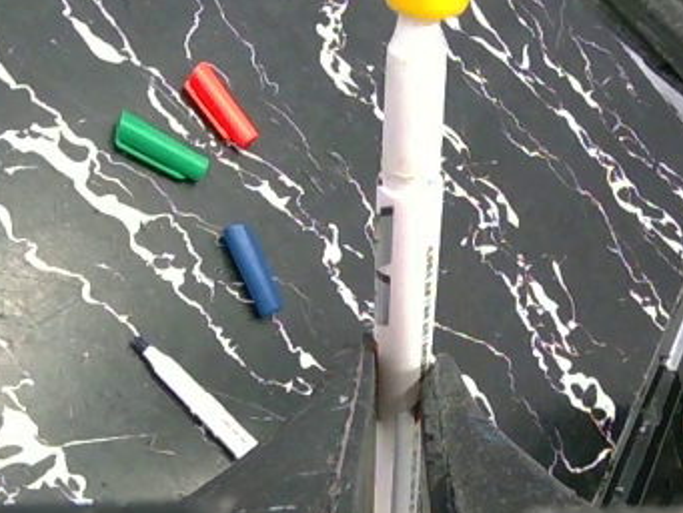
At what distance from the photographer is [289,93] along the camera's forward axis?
0.40 m

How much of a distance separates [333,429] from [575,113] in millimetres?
465

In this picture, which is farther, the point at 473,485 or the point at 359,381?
the point at 359,381

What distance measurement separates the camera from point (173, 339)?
326mm

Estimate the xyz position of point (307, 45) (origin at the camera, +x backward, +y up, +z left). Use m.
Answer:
(-0.419, 0.111, 0.017)

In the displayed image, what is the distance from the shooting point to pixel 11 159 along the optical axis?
31.8cm

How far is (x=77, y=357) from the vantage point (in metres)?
0.30

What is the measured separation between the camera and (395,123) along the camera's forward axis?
10.9 cm

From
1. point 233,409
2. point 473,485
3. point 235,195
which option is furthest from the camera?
point 235,195

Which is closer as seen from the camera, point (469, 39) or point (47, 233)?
point (47, 233)

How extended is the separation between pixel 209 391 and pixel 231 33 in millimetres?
179

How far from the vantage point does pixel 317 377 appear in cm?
35.4

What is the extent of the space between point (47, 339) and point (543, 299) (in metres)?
0.27

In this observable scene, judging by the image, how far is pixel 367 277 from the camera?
0.39 metres

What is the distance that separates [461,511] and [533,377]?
36.2cm

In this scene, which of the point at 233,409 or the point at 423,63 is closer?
the point at 423,63

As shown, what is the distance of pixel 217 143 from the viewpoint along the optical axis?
1.211 ft

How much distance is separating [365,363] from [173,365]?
0.638ft

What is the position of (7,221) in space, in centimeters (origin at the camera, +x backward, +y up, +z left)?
(-30.9, 1.3, 12.6)

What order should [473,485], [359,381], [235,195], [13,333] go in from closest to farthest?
[473,485], [359,381], [13,333], [235,195]

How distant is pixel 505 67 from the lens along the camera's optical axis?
500 mm

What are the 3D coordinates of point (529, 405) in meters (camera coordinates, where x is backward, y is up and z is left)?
(-0.415, -0.080, -0.101)

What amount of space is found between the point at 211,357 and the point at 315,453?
24.2 centimetres
